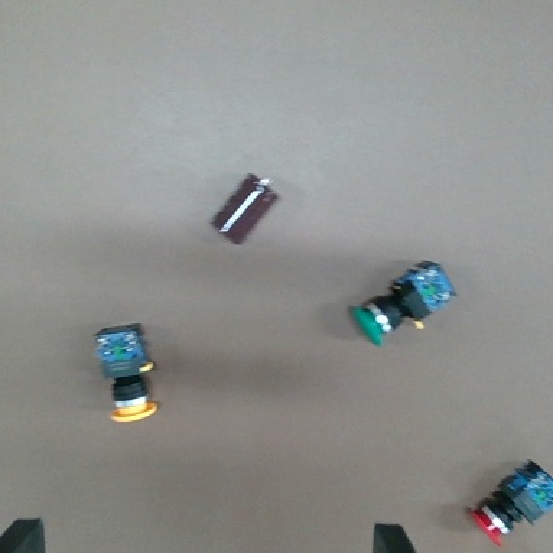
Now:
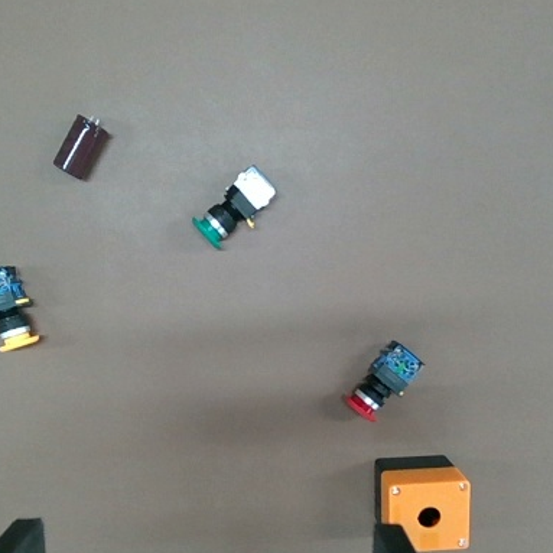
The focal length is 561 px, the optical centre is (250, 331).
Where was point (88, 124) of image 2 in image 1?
[259, 188]
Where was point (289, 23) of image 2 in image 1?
[502, 109]
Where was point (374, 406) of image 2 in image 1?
[504, 530]
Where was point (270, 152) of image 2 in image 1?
[449, 246]
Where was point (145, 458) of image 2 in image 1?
[243, 541]
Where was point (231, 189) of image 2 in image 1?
[406, 285]
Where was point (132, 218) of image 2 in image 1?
[282, 292]
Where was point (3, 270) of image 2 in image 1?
[131, 332]
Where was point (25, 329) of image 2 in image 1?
[144, 399]
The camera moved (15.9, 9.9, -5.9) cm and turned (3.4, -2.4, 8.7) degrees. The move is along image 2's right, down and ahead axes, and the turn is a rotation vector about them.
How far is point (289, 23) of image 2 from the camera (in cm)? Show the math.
Same point in image 1: (502, 109)
Lens distortion: small
Corrected for the turn = (502, 109) rotated by (-3.4, 2.4, -8.7) degrees = (490, 106)
Disparity in x = 490 − 289 = 201 px
Pixels from centre = 490 − 250 = 240 px
Depth = (focal length × move right − pixels from centre × move ahead) / disparity = (561 × 15.9 − 240 × (-5.9)) / 201 = (8919.9 − (-1416)) / 201 = 10335.9 / 201 = 51.4 cm
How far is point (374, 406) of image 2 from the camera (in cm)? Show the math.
Same point in image 1: (504, 530)
Lens distortion: small
Corrected for the turn = (504, 530) rotated by (-3.4, 2.4, -8.7) degrees = (570, 528)
Disparity in x = 570 − 374 = 196 px
Pixels from centre = 570 − 250 = 320 px
Depth = (focal length × move right − pixels from centre × move ahead) / disparity = (561 × 15.9 − 320 × (-5.9)) / 196 = (8919.9 − (-1888)) / 196 = 10807.9 / 196 = 55.1 cm
